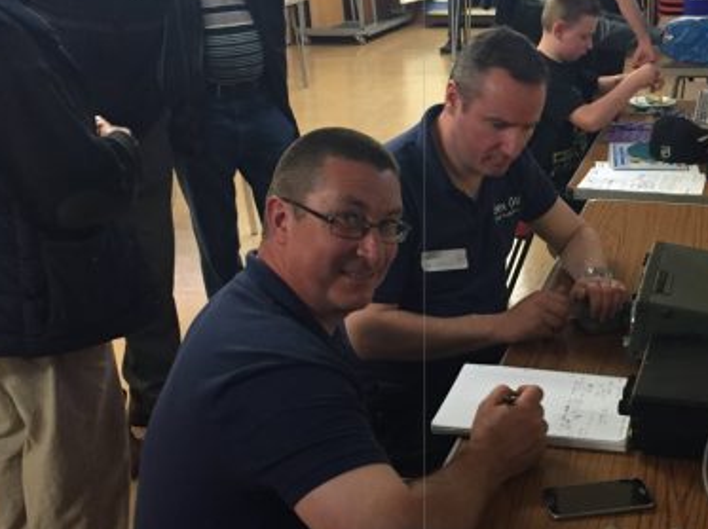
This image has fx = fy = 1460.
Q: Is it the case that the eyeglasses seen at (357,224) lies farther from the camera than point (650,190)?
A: no
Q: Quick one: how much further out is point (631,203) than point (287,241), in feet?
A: 4 feet
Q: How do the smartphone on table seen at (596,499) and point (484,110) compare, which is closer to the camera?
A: the smartphone on table seen at (596,499)
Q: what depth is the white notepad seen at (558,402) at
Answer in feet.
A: 7 feet
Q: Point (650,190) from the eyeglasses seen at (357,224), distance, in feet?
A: 4 feet
